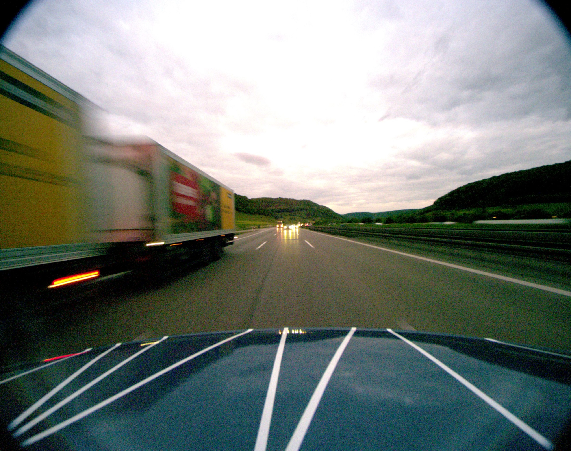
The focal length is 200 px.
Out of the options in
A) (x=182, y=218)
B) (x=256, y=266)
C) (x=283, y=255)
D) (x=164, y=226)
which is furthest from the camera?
(x=283, y=255)

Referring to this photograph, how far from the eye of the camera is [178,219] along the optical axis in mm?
5974

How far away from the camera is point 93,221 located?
10.9ft

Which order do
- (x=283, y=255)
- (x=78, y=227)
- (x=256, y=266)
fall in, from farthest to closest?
(x=283, y=255)
(x=256, y=266)
(x=78, y=227)

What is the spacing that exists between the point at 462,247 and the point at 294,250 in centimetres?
807

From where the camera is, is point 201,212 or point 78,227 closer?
point 78,227

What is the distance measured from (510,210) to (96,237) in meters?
104

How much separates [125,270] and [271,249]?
9.11 meters

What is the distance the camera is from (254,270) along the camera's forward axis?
7.57 metres

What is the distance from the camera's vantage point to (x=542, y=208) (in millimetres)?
61557

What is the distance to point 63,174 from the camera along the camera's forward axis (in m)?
2.92

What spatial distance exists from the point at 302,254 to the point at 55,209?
9.05 meters

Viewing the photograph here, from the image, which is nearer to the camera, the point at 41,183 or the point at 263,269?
the point at 41,183

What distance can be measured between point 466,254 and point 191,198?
12131mm

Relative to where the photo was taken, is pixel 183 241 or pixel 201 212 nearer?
pixel 183 241

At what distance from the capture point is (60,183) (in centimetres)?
286

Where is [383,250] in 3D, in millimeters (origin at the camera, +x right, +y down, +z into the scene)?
(5508, 1299, 11394)

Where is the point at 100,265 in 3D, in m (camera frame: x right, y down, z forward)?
(-3.17, 0.63, 3.40)

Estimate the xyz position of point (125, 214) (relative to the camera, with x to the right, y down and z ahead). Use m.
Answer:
(-4.06, -0.32, 5.04)

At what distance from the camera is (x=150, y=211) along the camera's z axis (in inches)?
195

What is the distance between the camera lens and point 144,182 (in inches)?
190

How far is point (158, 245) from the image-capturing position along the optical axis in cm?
500

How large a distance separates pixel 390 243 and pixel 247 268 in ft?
36.9
